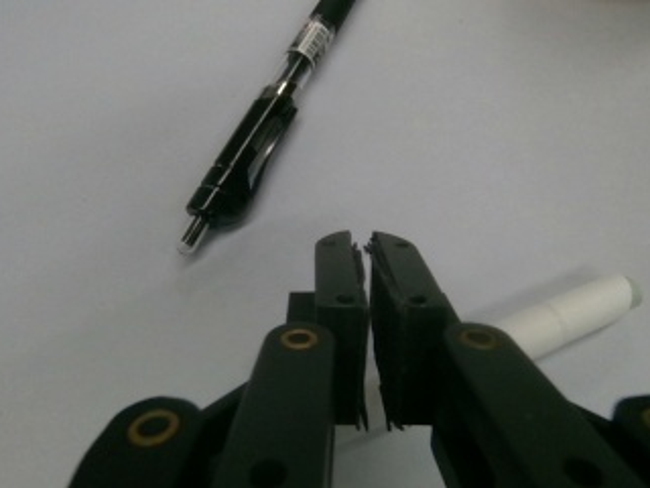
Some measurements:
**Question:** For this image, is the camera closer to the stick at column 559, row 312 or not, when compared with pixel column 155, row 106? Answer yes or no.
**Answer:** Yes

**Question:** What's the difference between how far the pen at column 265, row 127 is and how far pixel column 386, row 466 is from the camera in centimetres?
**Answer:** About 2.4 cm

**Question:** How far is pixel column 228, row 53 from where the picture was taken in centimetres?
**Answer:** About 16.1 cm

**Question:** depth of pixel column 449, row 39
I need it in centimetres.
**Answer:** About 17.3 cm

